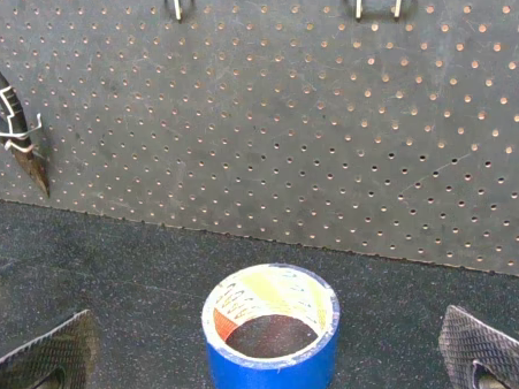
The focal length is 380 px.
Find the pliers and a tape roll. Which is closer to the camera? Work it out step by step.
Pliers: pixel (8, 129), depth ~ 39.8 cm
Tape roll: pixel (272, 291), depth ~ 28.8 cm
Depths: 28.8 < 39.8
Closer: tape roll
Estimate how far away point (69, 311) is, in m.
0.32
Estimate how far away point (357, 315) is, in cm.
30.6
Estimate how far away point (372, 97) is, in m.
0.31
